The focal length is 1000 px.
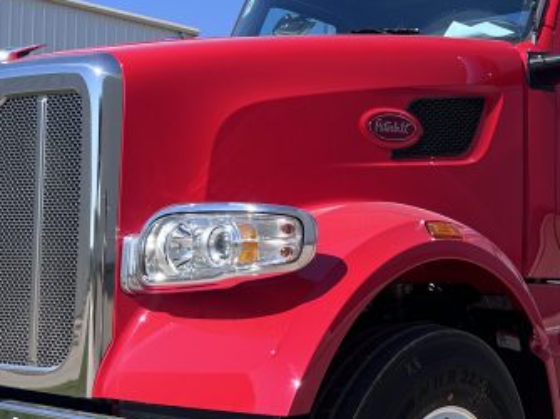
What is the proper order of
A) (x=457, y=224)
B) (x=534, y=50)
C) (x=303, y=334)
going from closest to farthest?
(x=303, y=334) < (x=457, y=224) < (x=534, y=50)

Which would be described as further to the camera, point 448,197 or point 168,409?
point 448,197

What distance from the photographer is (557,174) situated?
359 centimetres

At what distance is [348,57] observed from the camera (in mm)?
3126

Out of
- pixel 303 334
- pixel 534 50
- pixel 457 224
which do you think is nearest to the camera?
pixel 303 334

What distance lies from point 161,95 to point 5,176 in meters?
0.52

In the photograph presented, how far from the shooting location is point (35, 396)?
2.81 metres

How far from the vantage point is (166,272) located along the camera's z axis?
2.54 metres

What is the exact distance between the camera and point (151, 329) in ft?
8.56

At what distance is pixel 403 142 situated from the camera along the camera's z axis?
10.3 feet

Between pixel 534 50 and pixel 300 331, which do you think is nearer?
pixel 300 331

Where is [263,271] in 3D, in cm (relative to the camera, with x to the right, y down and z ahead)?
(-4, 15, 245)

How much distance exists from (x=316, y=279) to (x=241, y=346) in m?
0.26

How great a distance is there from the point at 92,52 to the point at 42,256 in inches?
23.1

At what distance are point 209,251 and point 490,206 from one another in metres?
1.24

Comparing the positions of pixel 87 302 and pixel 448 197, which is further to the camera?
pixel 448 197

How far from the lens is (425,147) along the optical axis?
3210 mm

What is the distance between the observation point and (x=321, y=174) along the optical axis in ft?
9.76

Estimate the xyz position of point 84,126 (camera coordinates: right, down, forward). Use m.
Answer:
(-0.51, -0.22, 2.73)

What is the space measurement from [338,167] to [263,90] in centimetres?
32

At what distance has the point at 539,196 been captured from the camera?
3522 millimetres

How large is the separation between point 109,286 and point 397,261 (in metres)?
0.74

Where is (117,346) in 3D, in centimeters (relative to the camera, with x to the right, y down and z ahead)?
(-40, 35, 261)
